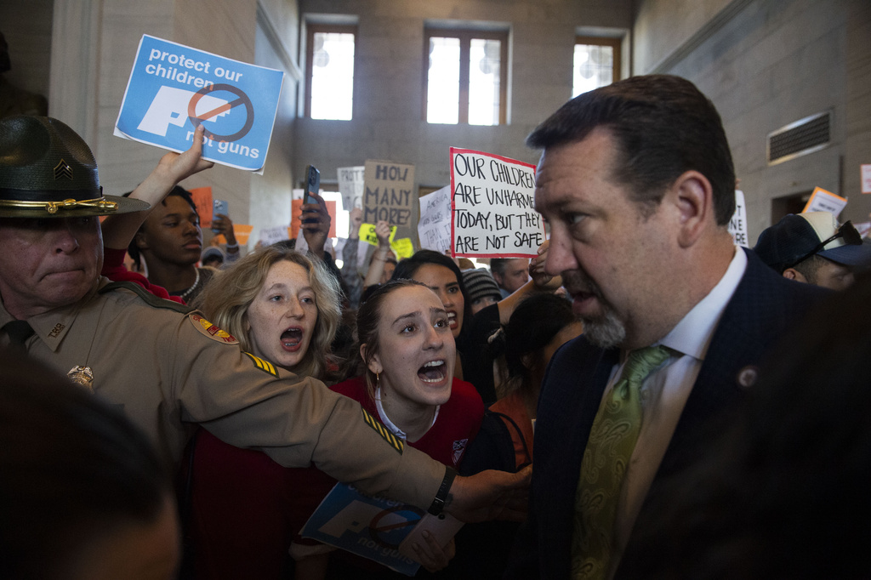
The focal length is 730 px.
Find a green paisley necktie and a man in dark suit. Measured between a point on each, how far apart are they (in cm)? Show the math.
Green paisley necktie: at (608, 466), depth: about 67.1 cm
Man in dark suit: at (631, 302), depth: about 65.6 cm
Offset in the image plane: about 15.2 cm
Depth offset = 67.1 - 65.6 = 1.5 cm
Distance = sqrt(offset in the image plane^2 + depth offset^2) = sqrt(15.2^2 + 1.5^2) = 15.3 cm
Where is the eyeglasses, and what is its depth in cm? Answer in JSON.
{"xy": [840, 232], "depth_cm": 132.8}
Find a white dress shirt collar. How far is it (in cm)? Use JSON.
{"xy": [706, 313], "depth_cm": 64.0}
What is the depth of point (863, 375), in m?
0.307
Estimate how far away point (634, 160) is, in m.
0.639
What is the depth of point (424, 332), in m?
1.120
